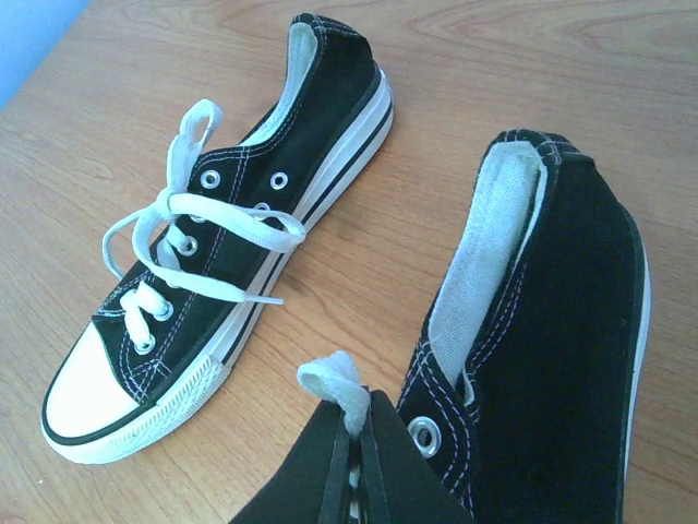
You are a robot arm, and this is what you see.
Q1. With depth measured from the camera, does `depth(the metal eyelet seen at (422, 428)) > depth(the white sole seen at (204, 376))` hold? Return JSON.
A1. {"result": "no"}

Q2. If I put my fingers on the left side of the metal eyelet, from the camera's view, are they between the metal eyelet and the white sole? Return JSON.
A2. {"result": "yes"}

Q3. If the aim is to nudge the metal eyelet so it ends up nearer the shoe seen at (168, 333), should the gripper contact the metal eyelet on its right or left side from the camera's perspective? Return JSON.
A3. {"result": "right"}

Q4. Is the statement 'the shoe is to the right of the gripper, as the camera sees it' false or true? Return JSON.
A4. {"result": "false"}

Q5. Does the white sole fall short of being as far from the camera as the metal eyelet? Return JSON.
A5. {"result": "no"}

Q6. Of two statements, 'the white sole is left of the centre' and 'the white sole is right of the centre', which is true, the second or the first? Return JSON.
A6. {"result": "the first"}

